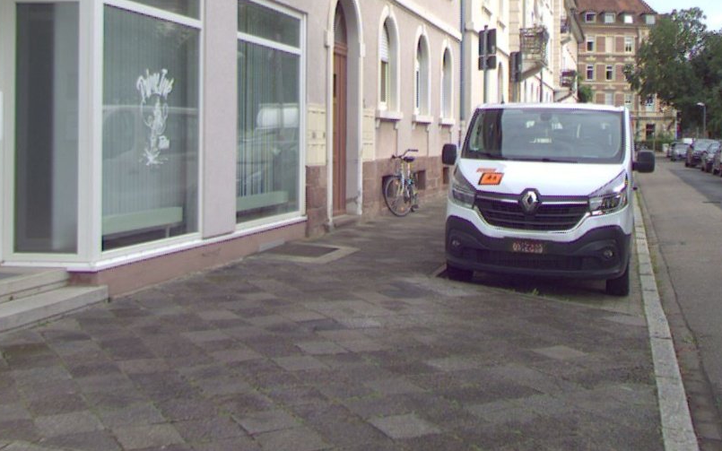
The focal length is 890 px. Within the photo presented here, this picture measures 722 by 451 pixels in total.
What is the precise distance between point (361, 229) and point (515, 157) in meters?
4.16

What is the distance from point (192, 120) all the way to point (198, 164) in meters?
0.46

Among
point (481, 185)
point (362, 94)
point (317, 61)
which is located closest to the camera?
point (481, 185)

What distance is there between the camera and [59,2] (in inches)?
288

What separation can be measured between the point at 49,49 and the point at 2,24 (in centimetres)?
42

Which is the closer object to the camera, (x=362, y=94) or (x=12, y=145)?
(x=12, y=145)

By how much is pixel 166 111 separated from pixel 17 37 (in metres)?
1.64

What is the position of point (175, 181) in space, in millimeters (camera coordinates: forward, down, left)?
(9257, -440, 1958)

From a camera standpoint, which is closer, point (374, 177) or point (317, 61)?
point (317, 61)

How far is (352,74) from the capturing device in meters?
14.1

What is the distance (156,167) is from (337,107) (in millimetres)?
5424

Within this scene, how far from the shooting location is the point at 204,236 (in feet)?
30.0

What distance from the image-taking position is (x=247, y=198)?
10.6 metres

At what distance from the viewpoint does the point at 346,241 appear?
1160 centimetres

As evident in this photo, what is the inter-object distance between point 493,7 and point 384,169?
12286mm

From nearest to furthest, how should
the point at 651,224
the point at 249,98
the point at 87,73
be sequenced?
the point at 87,73 < the point at 249,98 < the point at 651,224

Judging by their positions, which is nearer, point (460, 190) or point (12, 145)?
point (12, 145)

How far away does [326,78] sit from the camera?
496 inches

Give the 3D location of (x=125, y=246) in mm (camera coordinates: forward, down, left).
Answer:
(7707, 174, 2062)

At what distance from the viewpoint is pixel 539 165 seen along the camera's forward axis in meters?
9.05

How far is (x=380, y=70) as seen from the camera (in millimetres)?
15300

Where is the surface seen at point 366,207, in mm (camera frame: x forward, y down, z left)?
(14759, -303, -64)

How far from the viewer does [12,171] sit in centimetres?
805
